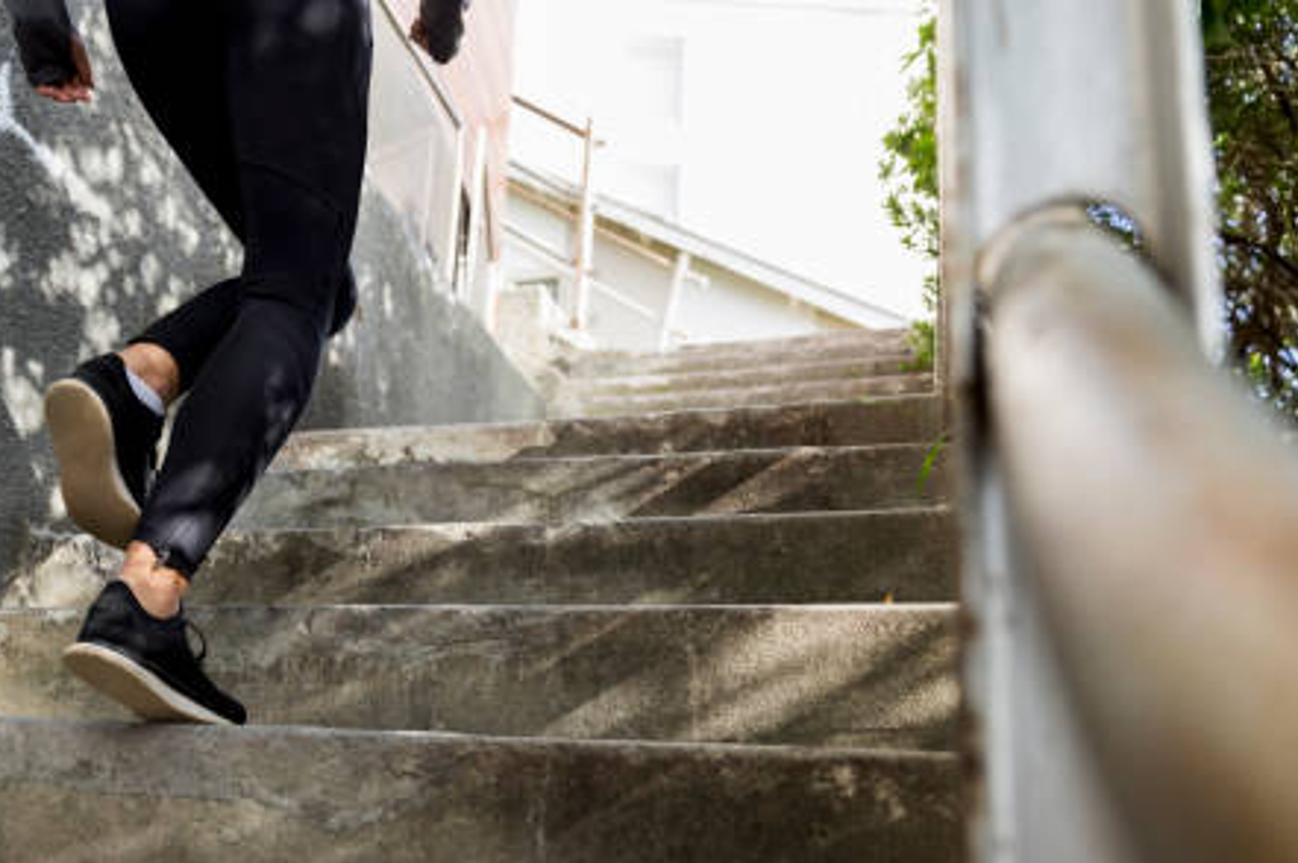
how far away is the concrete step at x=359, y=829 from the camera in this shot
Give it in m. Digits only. 1.641
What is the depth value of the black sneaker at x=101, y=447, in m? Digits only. 1.758
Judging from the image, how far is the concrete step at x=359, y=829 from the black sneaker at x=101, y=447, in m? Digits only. 0.522
